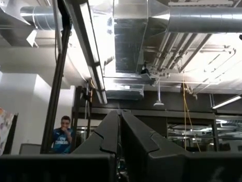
For point <110, 128> and the ceiling at <180, 53>, which is farther from the camera? -> The ceiling at <180, 53>.
quick check: point <48, 16> or point <223, 115> closer to cam? -> Point <48, 16>.
Distance of the ceiling at <180, 53> relative to point <172, 106>? -> 2.01 metres.
how far point <48, 16> from point <190, 121> -> 4.26 metres.
I'd like the distance from the camera to point <172, 106>. -> 4.91 metres.
Which one is less deep in the scene, point <190, 121> or point <26, 93>? -> Point <26, 93>.
Depth of point <213, 28> from the viewer? -> 2.00 metres.
